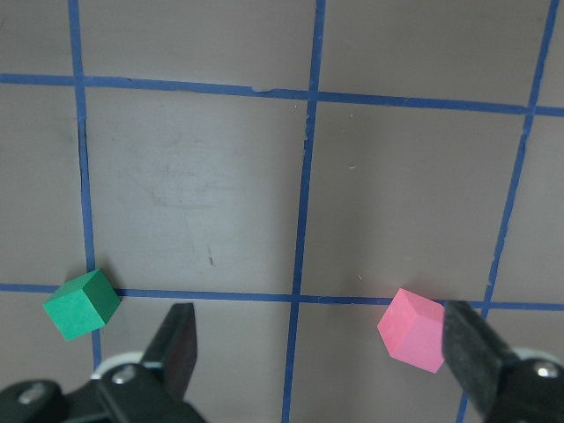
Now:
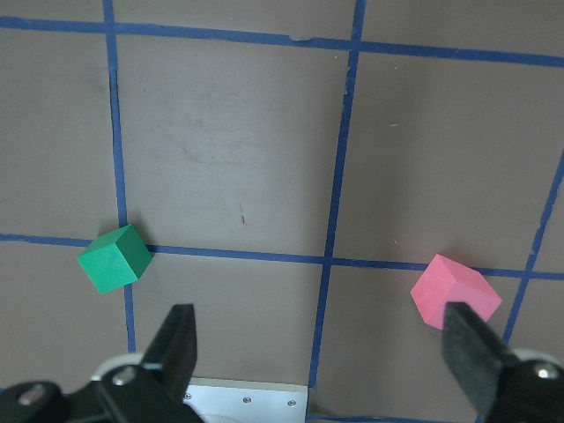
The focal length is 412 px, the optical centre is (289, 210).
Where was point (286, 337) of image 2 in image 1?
[258, 377]
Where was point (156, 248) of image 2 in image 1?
[124, 292]
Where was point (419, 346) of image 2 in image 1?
[388, 380]
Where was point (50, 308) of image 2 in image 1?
[14, 358]
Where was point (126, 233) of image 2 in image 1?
[94, 278]
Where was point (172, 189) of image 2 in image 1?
[140, 233]
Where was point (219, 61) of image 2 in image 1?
[185, 110]
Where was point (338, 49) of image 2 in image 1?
[297, 99]
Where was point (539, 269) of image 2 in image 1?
[497, 299]
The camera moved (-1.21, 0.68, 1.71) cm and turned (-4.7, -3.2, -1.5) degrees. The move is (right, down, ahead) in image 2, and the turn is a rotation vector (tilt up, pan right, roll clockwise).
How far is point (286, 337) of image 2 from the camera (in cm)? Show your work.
Same point in image 1: (258, 377)
Lens distortion: small
Without the rotation = (258, 377) rotated by (4.7, 3.2, 1.5) degrees = (278, 338)
Parallax in x = 278 - 286 = -8 px, too small to triangulate
Depth ~ 53.2 cm
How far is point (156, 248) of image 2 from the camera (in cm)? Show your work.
Same point in image 1: (124, 292)
Lens distortion: small
Without the rotation = (124, 292) rotated by (4.7, 3.2, 1.5) degrees = (150, 252)
Parallax in x = 150 - 156 = -6 px, too small to triangulate
Depth ~ 48.7 cm
